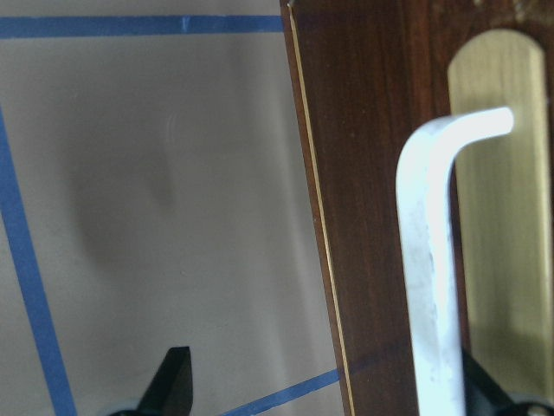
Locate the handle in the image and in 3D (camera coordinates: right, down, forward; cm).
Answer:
(429, 260), at (4.3, 1.4, 11.4)

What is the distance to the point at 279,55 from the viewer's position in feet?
0.81

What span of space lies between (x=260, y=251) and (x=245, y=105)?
3.58 inches

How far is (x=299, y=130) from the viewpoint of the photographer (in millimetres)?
257

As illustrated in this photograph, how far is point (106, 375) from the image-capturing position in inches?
8.86

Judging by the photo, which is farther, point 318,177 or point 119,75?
point 318,177

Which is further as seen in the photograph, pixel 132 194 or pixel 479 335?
pixel 132 194

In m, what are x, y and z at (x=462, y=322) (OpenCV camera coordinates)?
(0.071, 0.044, 0.155)

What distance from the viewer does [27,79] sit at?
19.7 centimetres

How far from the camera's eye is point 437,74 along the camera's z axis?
14.6 centimetres

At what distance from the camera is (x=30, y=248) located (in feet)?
0.67

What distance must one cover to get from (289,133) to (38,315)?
0.17 metres

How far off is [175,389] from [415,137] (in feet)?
0.34

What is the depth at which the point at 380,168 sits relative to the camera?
0.625 feet

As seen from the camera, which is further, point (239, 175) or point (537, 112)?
point (239, 175)

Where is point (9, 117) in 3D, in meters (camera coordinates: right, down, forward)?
(-0.132, -0.045, 0.195)

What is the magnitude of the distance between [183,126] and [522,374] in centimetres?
19.5

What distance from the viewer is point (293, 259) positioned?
0.868 ft
